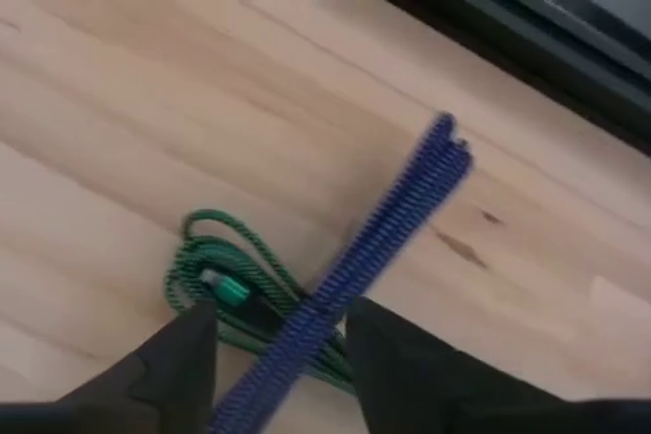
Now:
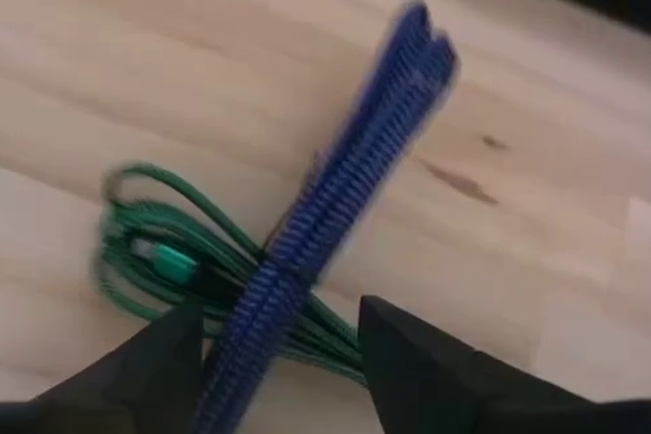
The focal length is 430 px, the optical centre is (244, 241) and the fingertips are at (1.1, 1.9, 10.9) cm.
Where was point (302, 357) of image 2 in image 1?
[320, 374]
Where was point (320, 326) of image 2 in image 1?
[338, 351]
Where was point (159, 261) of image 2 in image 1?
[219, 287]
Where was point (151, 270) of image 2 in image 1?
[211, 293]
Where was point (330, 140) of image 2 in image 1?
[369, 210]
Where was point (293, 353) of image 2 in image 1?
[314, 372]
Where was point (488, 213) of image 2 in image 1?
[479, 274]
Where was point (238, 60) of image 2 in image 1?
[297, 127]
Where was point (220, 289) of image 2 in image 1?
[266, 316]
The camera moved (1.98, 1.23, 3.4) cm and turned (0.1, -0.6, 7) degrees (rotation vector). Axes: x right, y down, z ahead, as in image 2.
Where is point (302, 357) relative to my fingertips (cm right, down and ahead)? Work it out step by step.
Same point in image 1: (320, 374)
Lens distortion: small
With the camera's turn undone = (320, 374) rotated by (-0.1, 0.6, -7) degrees = (340, 365)
Shift in x = 340 − 302 = 38 px
Pixels from centre = 340 − 244 = 96 px
Depth = (focal length × move right − pixels from centre × move ahead) / shift = (430 × 1.98 − 96 × 3.4) / 38 = (851.4 − 326.4) / 38 = 525 / 38 = 13.8 cm
Right of the camera = (x − centre x) × depth / focal length = (302 − 244) × 13.8 / 430 = 1.9 cm
Down from the camera = (y − centre y) × depth / focal length = (357 − 241) × 13.8 / 430 = 3.7 cm
From the fingertips = (right, down, depth) − fingertips = (1.9, 3.7, 13.8) − (1.1, 1.9, 10.9) = (0.8, 1.8, 2.9) cm
Between the fingers? no
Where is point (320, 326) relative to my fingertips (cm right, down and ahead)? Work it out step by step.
Same point in image 1: (338, 351)
Lens distortion: small
With the camera's turn undone = (338, 351) rotated by (-0.1, 0.6, -7) degrees = (356, 339)
Shift in x = 356 − 320 = 36 px
Pixels from centre = 356 − 244 = 112 px
Depth = (focal length × move right − pixels from centre × move ahead) / shift = (430 × 1.98 − 112 × 3.4) / 36 = (851.4 − 380.8) / 36 = 470.6 / 36 = 13.1 cm
Right of the camera = (x − centre x) × depth / focal length = (320 − 244) × 13.1 / 430 = 2.3 cm
Down from the camera = (y − centre y) × depth / focal length = (326 − 241) × 13.1 / 430 = 2.6 cm
From the fingertips = (right, down, depth) − fingertips = (2.3, 2.6, 13.1) − (1.1, 1.9, 10.9) = (1.2, 0.7, 2.2) cm
Between the fingers? no
